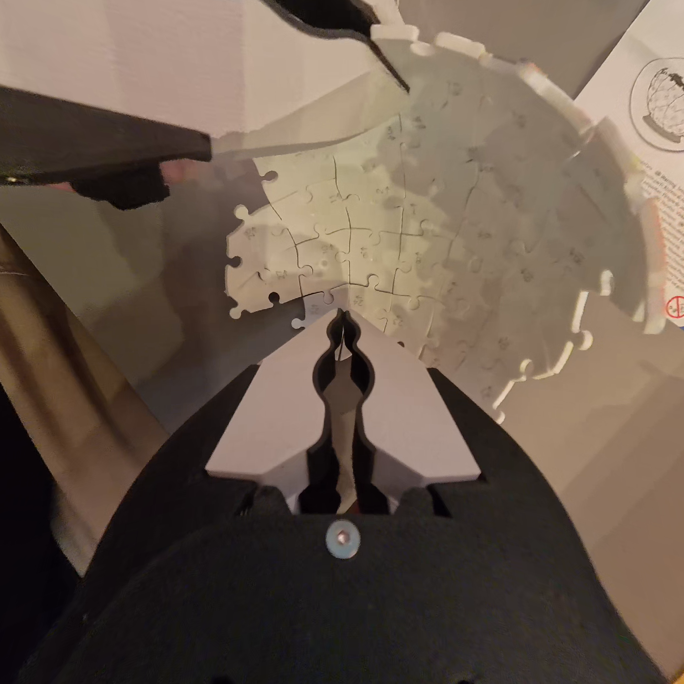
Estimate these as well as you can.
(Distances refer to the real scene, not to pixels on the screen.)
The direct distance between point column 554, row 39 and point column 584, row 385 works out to 18.3cm.
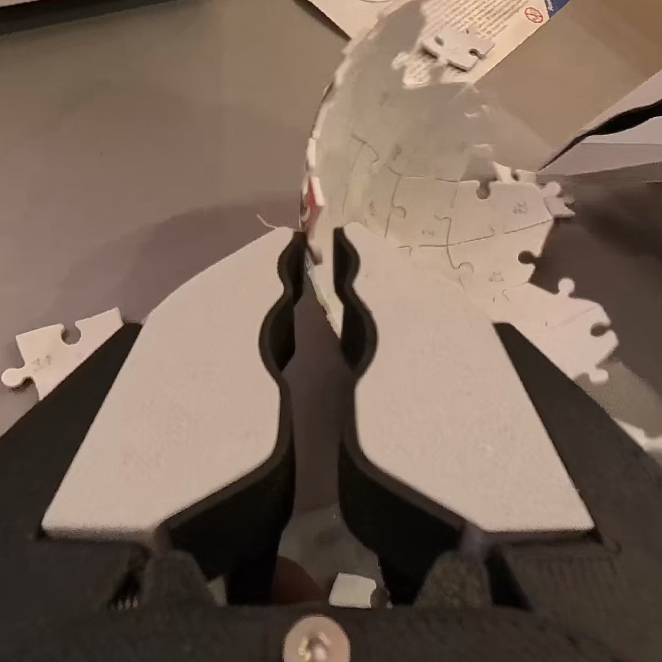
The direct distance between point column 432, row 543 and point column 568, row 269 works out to 19.1cm.
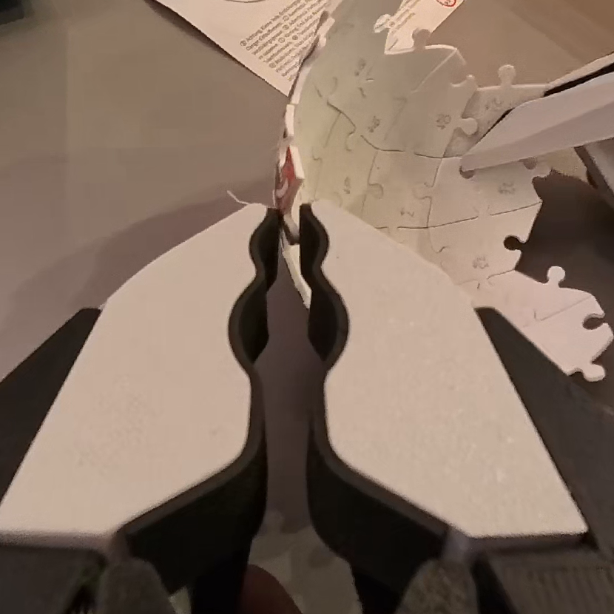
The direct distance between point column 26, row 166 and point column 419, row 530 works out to 18.1cm.
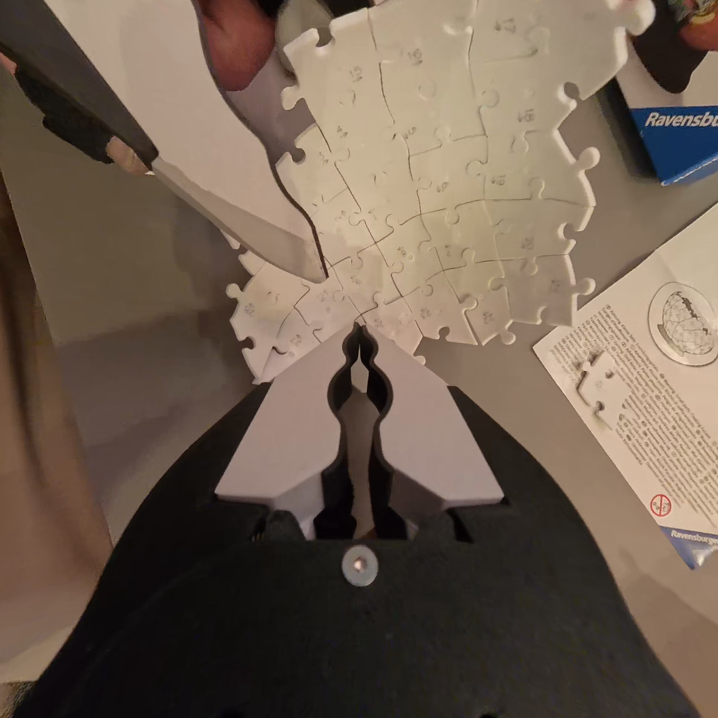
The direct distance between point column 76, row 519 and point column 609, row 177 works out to 34.3cm.
